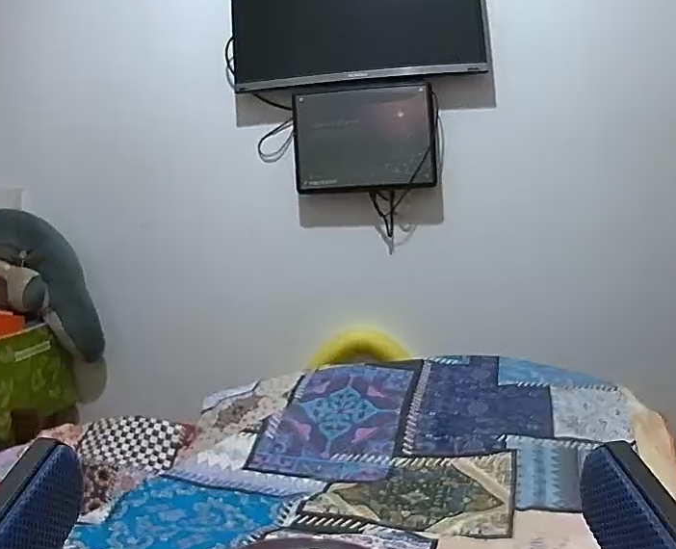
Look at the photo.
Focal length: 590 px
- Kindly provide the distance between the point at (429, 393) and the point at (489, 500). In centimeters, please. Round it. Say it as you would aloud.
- Twenty-five centimetres
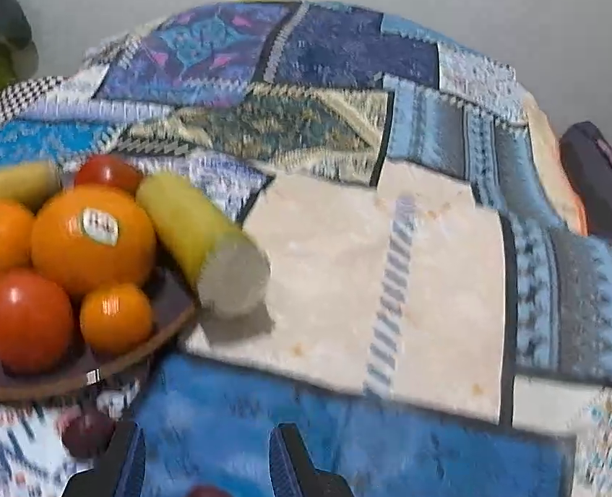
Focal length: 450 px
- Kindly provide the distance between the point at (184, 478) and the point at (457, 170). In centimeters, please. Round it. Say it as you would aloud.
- Thirty-eight centimetres
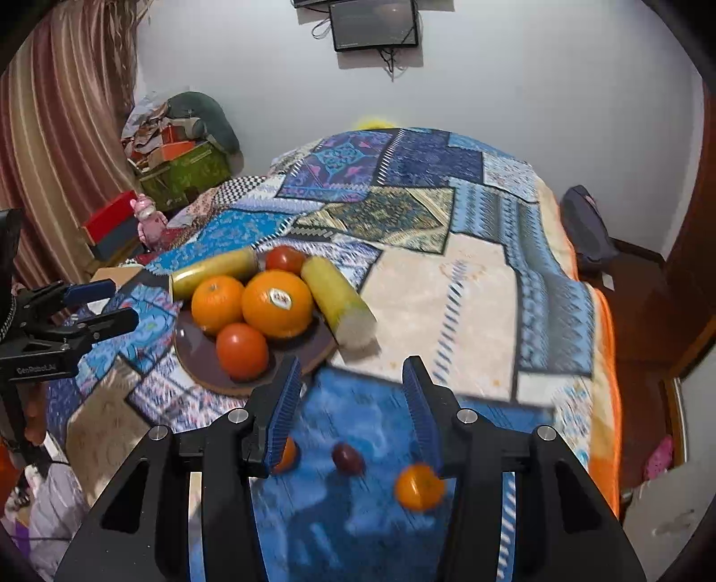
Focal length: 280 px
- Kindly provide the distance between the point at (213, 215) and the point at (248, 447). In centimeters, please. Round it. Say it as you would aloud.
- One hundred five centimetres
